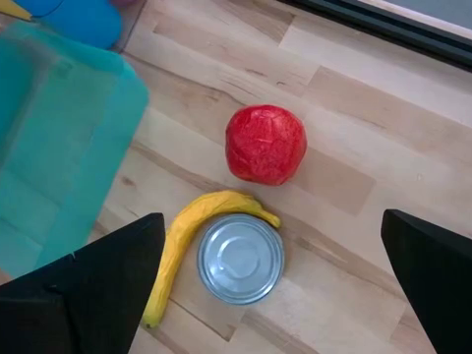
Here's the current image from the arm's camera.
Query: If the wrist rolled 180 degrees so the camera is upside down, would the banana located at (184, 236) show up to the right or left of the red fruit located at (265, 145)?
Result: right
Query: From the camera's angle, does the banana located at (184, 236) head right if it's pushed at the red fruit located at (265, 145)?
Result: yes
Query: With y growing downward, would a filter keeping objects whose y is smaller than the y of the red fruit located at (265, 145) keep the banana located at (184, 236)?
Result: no
